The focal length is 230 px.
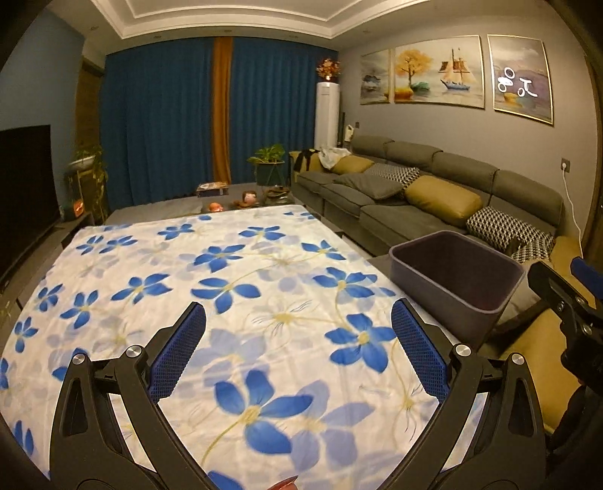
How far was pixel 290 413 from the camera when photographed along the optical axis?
179 millimetres

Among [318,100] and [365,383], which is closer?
[365,383]

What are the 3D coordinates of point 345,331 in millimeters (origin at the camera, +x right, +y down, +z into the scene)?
(61, 121, 285)

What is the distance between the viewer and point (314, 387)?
0.209m

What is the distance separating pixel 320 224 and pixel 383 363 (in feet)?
1.395

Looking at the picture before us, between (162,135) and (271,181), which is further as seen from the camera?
(162,135)

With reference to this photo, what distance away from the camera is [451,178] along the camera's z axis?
63.05 inches

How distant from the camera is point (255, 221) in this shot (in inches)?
24.33

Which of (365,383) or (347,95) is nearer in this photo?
(365,383)

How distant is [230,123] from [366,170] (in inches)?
78.67

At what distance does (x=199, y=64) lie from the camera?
2250 mm

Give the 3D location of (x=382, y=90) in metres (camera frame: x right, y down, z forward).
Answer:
(1.050, -1.888, 2.309)

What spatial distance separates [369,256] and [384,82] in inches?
87.61

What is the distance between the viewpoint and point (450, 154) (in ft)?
5.314

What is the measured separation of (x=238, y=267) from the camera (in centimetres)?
41.6

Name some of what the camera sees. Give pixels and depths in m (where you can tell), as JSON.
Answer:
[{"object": "grey sofa", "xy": [402, 225], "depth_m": 1.364}, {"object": "dark TV", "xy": [23, 196]}, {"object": "bin", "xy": [456, 279], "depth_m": 0.447}, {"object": "cloth", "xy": [226, 302], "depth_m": 0.328}]

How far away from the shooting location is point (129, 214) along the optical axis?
2.422m

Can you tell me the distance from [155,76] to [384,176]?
10.552ft
